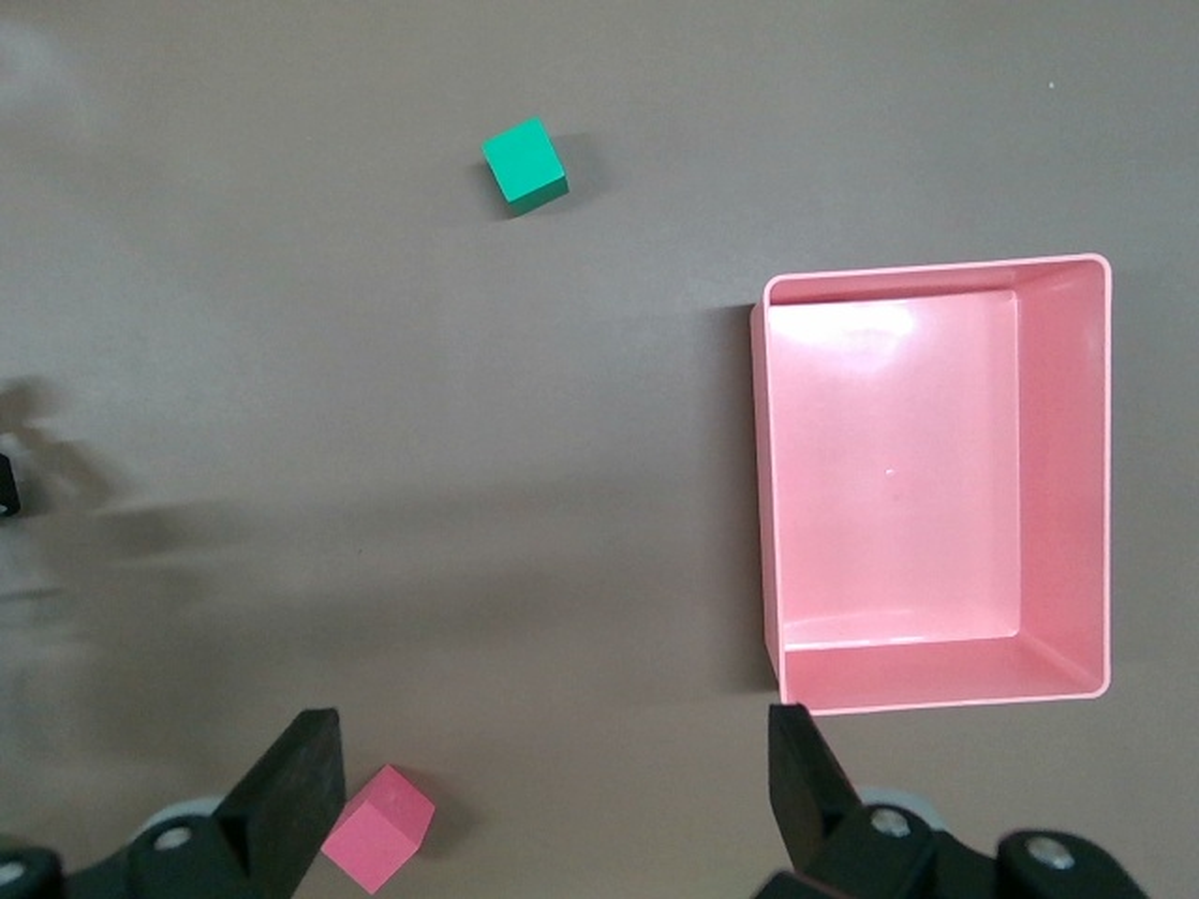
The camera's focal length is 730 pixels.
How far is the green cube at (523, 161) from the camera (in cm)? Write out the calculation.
Physical span ~ 6.0 cm
Opposite edges: (509, 131), (544, 203)
Span in the image = sqrt((544 - 509)**2 + (203 - 131)**2) = 80 px
Depth = focal length * physical span / span in the image = 730 * 6.0 / 80 = 54.8 cm
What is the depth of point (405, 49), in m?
0.586
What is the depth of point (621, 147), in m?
0.592
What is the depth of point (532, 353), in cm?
61.1
